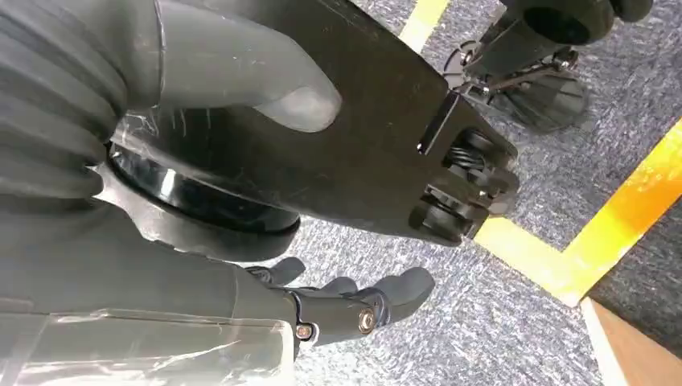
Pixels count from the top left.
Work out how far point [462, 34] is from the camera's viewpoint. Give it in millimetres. approx. 819 millimetres
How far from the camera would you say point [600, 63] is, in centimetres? approx. 66.3 centimetres
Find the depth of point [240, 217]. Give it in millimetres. approx. 205 millimetres
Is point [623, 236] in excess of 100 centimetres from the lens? no
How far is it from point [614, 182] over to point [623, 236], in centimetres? approx. 10.2 centimetres
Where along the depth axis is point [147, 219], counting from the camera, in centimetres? approx. 19.1 centimetres
